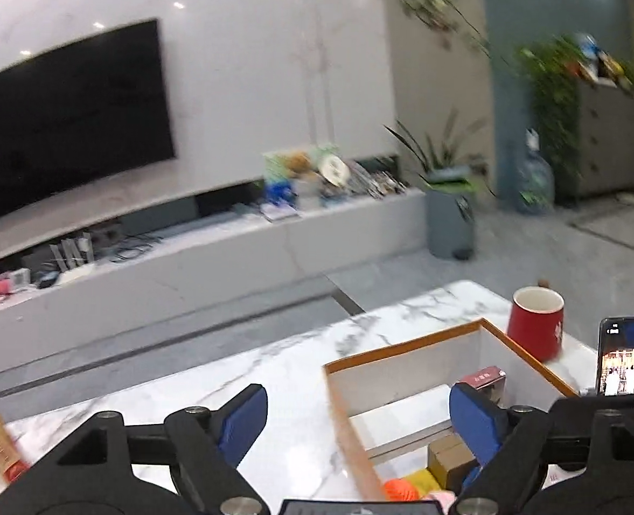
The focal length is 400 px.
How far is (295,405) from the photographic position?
541 mm

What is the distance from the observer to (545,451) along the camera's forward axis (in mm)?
72

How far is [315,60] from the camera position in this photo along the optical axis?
1.852 meters

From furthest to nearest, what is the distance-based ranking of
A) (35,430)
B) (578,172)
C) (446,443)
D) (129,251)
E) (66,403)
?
(578,172) > (129,251) > (66,403) > (35,430) > (446,443)

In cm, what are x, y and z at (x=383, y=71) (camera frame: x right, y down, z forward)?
(33.0, -100.6, 196.3)

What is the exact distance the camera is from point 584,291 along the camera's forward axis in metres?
1.381

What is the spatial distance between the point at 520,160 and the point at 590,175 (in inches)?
21.43

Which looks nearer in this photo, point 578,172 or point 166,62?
point 166,62

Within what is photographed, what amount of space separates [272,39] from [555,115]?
5.856ft

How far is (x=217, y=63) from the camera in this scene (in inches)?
67.80

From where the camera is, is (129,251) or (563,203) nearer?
(129,251)

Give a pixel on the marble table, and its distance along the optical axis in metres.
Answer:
(230, 366), 0.659 metres

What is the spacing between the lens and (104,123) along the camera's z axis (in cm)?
159.0

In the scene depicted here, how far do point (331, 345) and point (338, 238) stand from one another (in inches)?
50.05

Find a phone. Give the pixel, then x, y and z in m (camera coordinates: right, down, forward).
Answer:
[623,366], at (0.331, 0.113, 0.329)

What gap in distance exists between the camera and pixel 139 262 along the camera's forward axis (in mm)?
1690

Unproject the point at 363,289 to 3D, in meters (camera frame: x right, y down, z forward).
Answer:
(0.203, 0.140, 1.746)

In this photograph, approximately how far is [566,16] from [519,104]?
93.4cm

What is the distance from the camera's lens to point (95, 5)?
4.652 ft
